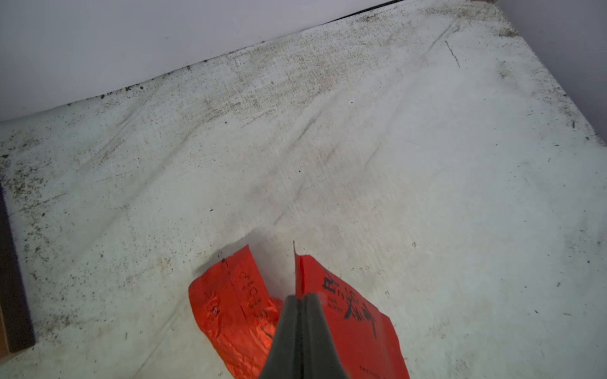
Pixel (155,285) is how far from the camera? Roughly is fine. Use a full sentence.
The distance from the camera to pixel (155,285) is 18 centimetres.
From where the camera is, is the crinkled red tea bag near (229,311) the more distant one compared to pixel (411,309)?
No
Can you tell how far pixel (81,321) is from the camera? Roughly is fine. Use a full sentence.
In this image, the depth of pixel (81,321) is roughly 17 centimetres.
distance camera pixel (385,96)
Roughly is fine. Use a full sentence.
The depth of pixel (385,96) is 24 centimetres.
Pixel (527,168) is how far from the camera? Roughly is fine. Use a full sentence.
Measured from the camera, pixel (527,168) is 22 centimetres away.
